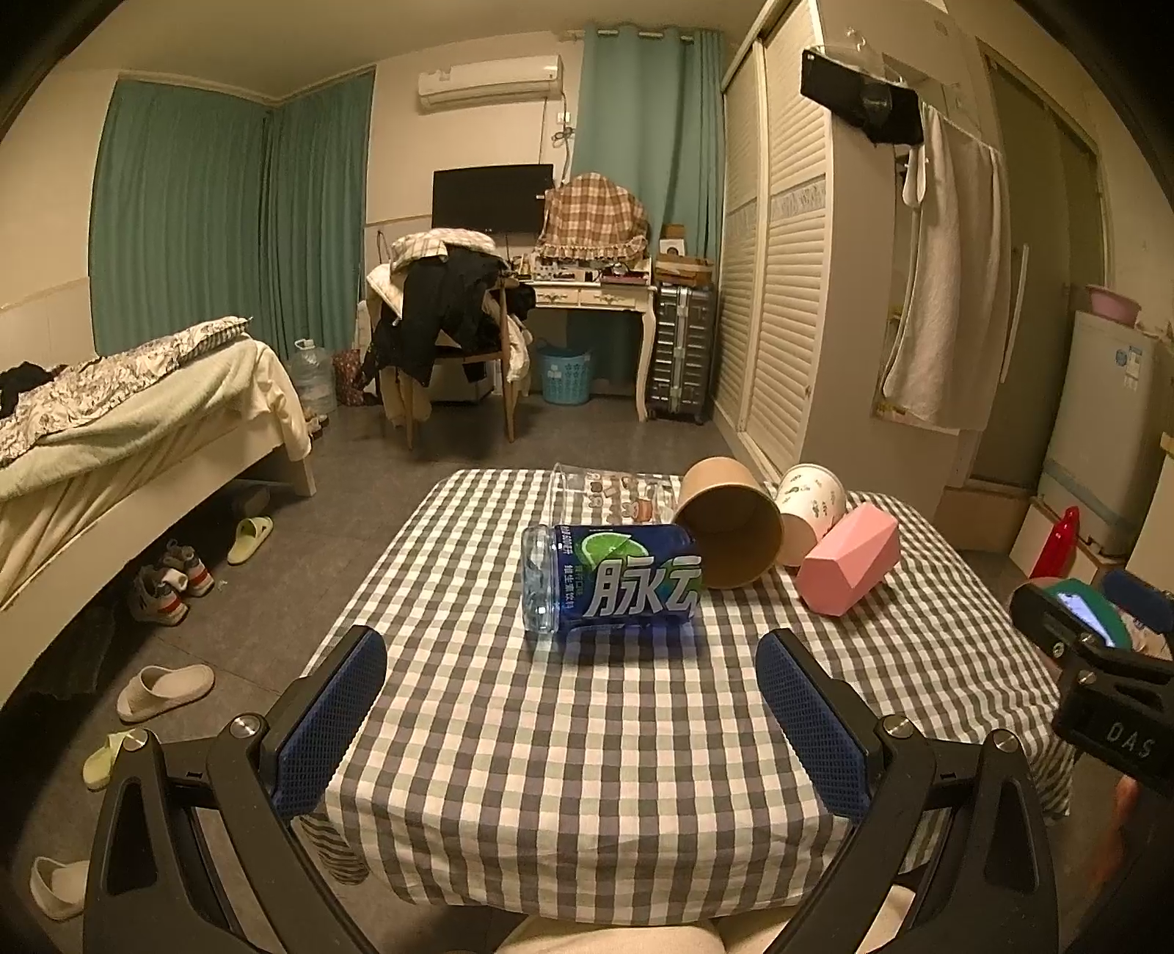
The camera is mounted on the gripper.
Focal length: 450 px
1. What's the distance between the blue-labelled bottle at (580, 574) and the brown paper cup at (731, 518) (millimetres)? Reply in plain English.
The distance separating the blue-labelled bottle at (580, 574) and the brown paper cup at (731, 518) is roughly 164 mm.
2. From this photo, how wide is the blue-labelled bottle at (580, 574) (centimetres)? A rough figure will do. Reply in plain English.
The physical width of the blue-labelled bottle at (580, 574) comes out to 6 cm.
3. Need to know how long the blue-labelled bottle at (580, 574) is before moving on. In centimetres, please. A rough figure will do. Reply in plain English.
The longest measurement of the blue-labelled bottle at (580, 574) is around 11 cm.
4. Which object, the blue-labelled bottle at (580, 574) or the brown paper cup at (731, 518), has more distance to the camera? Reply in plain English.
From the camera's viewpoint, the farther of the blue-labelled bottle at (580, 574) and the brown paper cup at (731, 518) is the brown paper cup.
